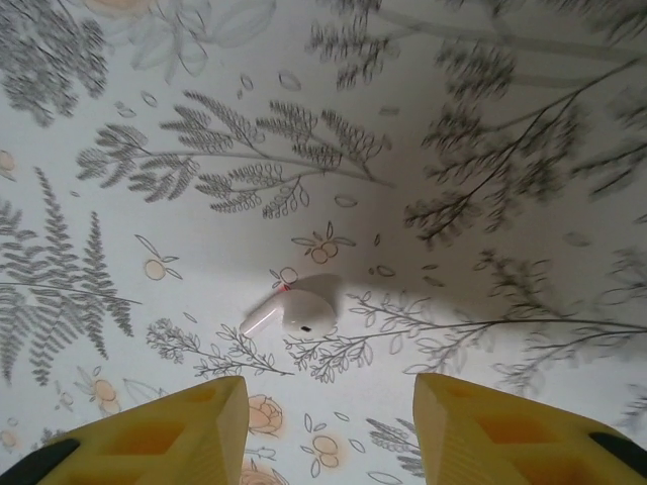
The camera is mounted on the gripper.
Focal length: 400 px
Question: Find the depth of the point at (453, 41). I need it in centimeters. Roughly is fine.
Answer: around 10 centimeters

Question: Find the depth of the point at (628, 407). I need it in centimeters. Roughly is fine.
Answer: around 11 centimeters

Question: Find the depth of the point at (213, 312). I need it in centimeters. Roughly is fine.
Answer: around 14 centimeters

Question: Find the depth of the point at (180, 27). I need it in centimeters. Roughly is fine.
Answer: around 12 centimeters

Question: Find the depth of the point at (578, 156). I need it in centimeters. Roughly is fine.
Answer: around 9 centimeters

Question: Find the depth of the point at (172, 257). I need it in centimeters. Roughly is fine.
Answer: around 14 centimeters

